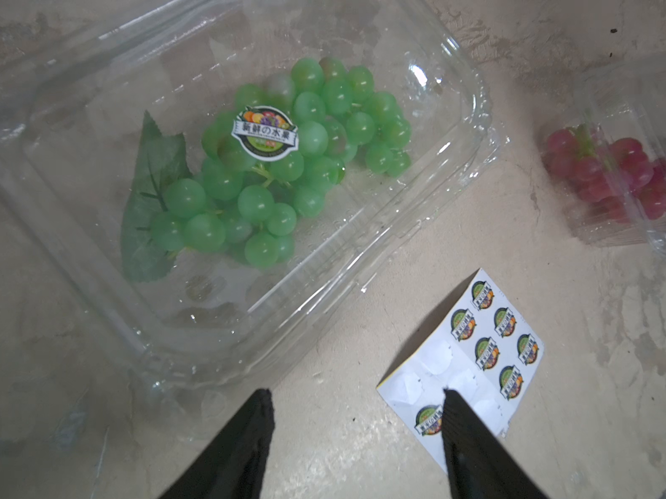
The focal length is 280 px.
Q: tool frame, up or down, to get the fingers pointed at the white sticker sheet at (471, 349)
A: down
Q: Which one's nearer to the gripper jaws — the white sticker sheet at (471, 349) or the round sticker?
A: the round sticker
